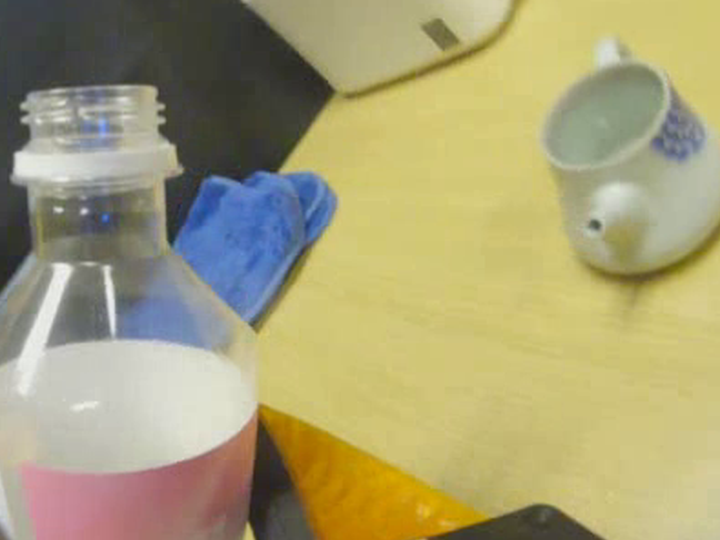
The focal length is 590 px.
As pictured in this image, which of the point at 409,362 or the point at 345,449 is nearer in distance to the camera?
the point at 345,449

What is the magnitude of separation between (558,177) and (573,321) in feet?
0.256

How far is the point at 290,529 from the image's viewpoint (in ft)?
0.331

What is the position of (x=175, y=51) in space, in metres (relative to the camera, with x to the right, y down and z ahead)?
(-0.172, -0.244, 0.515)

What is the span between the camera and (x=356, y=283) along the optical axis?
0.413 metres

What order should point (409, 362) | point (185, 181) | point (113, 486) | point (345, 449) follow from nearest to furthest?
point (113, 486) → point (345, 449) → point (409, 362) → point (185, 181)

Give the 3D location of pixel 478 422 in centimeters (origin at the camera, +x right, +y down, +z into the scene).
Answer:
(6.3, 8.2, 27.1)

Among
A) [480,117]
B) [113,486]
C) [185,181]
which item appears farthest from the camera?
[185,181]

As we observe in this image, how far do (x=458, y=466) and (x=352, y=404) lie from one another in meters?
0.091

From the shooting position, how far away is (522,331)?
0.289m

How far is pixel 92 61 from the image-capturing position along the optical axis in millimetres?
463

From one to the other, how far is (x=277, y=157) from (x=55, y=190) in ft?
1.736

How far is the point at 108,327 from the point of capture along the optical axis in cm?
9.5

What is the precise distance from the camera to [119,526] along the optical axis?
0.094m

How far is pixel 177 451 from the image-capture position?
0.315 feet

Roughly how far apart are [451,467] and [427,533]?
17.7 cm

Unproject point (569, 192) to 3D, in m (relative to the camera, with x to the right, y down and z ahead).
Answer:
(0.094, -0.031, 0.241)

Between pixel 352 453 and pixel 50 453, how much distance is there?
66 millimetres

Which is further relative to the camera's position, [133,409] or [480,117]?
[480,117]

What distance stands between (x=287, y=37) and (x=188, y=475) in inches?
21.10

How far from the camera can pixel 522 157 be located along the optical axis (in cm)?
37.6

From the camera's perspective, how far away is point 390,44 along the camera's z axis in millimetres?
488

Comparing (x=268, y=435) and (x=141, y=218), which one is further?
(x=268, y=435)
